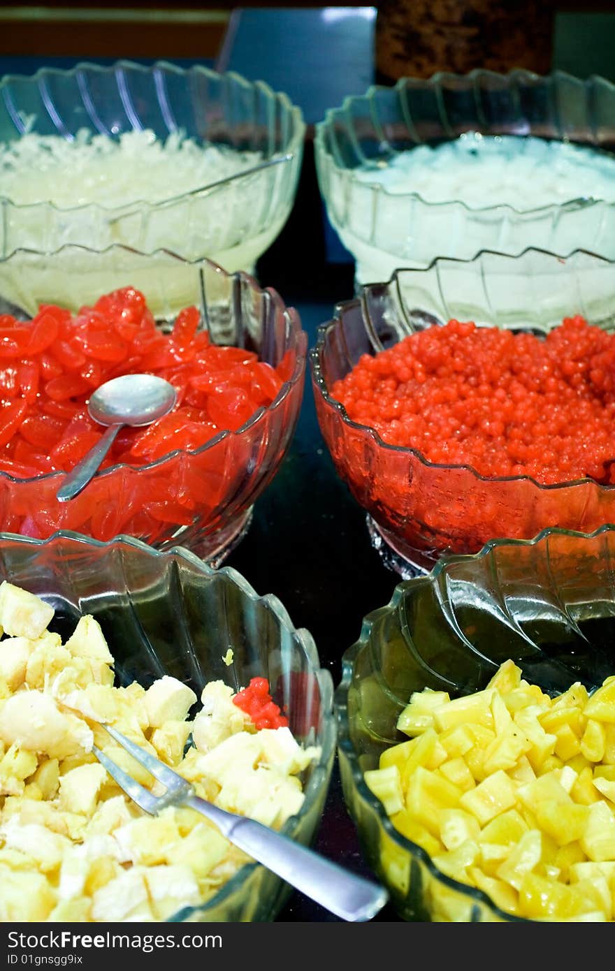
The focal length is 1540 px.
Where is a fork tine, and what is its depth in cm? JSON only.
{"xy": [149, 762], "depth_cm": 67.9}
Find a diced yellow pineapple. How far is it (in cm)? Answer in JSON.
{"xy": [430, 797], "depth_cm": 66.6}
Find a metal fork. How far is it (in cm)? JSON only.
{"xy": [253, 838], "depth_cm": 61.9}
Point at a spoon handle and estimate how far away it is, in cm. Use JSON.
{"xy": [87, 466], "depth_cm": 80.5}
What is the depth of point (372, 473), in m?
0.82
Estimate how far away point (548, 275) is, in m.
0.99
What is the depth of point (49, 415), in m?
0.89
